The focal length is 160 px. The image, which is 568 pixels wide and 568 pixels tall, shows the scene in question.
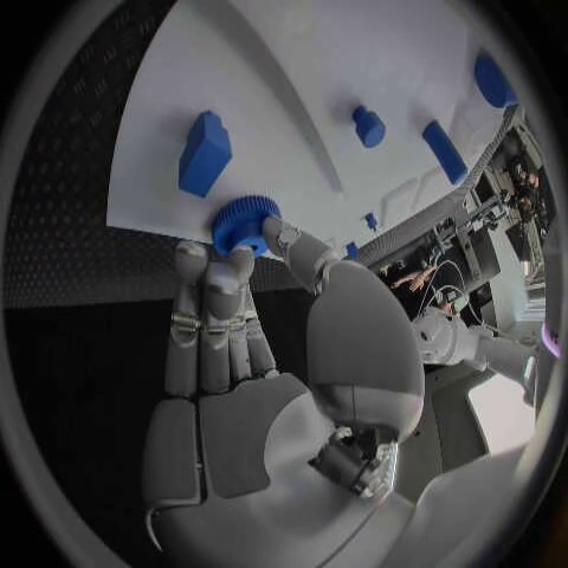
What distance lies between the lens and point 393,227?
0.305 metres

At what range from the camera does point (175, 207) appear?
0.088m

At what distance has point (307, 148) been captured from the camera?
86 millimetres

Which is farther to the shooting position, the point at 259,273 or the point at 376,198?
the point at 259,273

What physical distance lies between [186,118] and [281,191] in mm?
78

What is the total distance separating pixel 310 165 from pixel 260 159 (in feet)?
0.121

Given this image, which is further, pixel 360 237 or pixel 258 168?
pixel 360 237

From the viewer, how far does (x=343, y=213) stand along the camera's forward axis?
0.175 meters

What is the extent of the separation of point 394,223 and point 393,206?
10.3cm

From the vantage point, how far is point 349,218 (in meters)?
0.191

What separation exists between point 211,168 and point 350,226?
0.701ft

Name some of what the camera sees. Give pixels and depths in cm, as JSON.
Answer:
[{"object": "blue gear", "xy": [245, 224], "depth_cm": 11.3}]

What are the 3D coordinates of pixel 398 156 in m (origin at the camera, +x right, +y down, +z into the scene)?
(0.102, -0.087, 0.098)

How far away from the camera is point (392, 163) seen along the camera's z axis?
0.106 m

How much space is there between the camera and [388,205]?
0.171 meters

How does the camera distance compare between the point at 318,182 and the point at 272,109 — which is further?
the point at 318,182

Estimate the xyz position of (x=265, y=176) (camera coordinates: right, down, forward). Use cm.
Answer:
(-0.9, -5.7, 9.7)

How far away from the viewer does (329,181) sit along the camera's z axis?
0.119 metres
